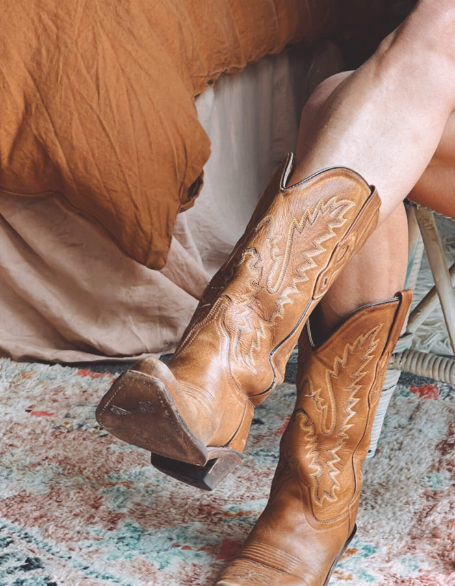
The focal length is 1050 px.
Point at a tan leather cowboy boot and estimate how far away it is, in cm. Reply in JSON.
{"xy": [242, 327], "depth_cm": 112.5}
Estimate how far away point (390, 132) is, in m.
1.19
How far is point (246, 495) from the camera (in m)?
1.47
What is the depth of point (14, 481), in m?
1.50
